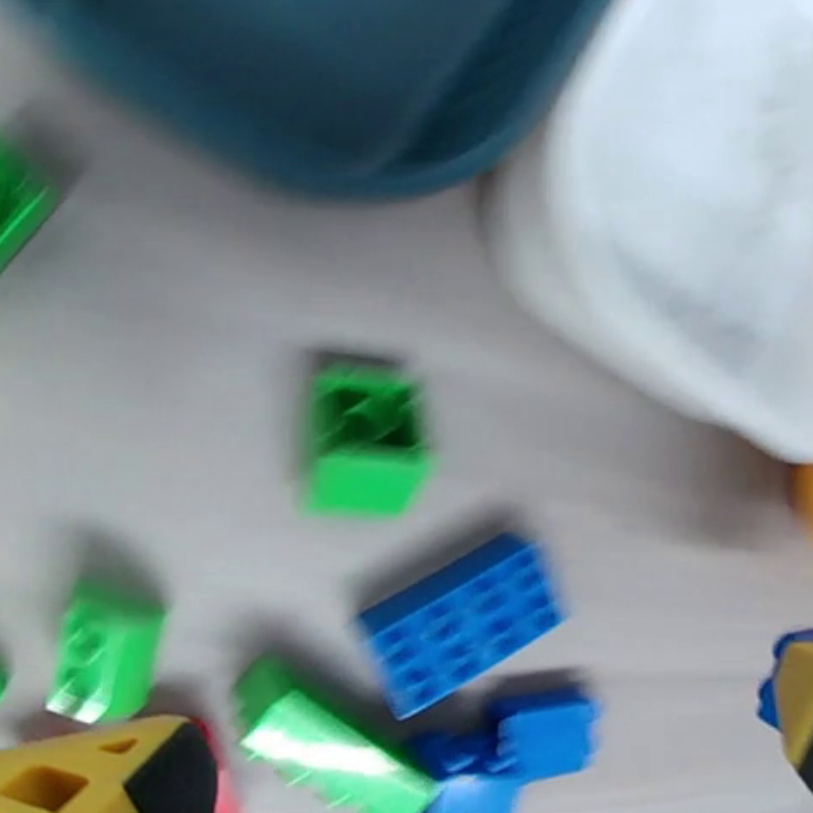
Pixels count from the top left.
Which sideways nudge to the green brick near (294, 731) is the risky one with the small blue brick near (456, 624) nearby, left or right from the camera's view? right
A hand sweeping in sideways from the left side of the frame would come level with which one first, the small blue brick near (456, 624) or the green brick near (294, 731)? the green brick
